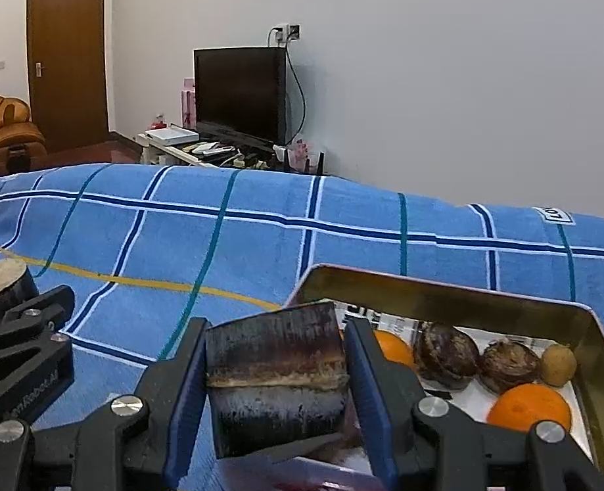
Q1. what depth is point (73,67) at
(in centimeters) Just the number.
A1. 351.4

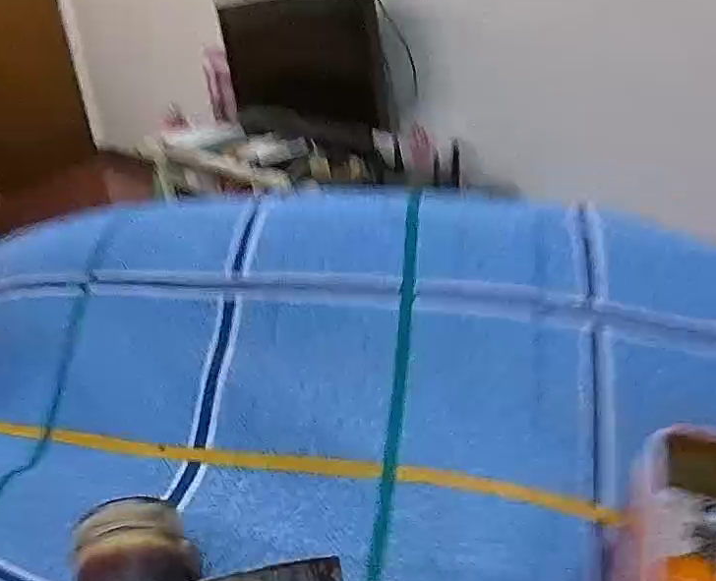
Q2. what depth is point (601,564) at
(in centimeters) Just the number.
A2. 17.7

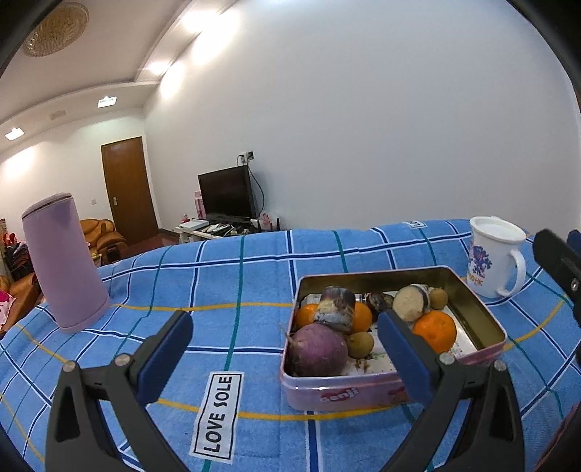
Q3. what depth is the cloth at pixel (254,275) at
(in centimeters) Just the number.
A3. 33.0

